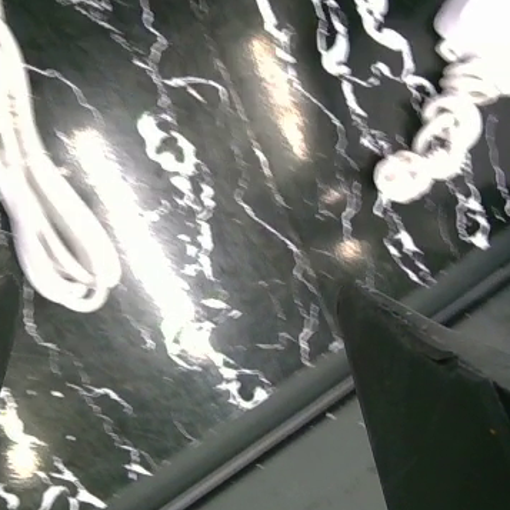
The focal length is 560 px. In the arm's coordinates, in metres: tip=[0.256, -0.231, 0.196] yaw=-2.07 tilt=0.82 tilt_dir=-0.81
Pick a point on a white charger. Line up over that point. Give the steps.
White charger: at (509, 16)
Going straight down, the gripper lands at: (89, 231)
Gap right in the image ~ 0.276 m
Gap up in the image ~ 0.138 m
Image right, in the arm's axes = (cos(yaw), sin(yaw)) = (cos(-2.07), sin(-2.07)) = (-0.479, -0.878)
Image up, in the arm's axes = (-sin(yaw), cos(yaw)) = (0.878, -0.479)
Move = gap right * image right + gap up * image up = 0.276 * (-0.479, -0.878) + 0.138 * (0.878, -0.479) = (-0.011, -0.308) m
New position = tip + move = (0.256, -0.231) + (-0.011, -0.308) = (0.245, -0.539) m
Length of the move = sqrt((-0.011)**2 + (-0.308)**2) = 0.308 m
Lined up before moving (within 0.02 m)? 0.308 >= 0.02, so no
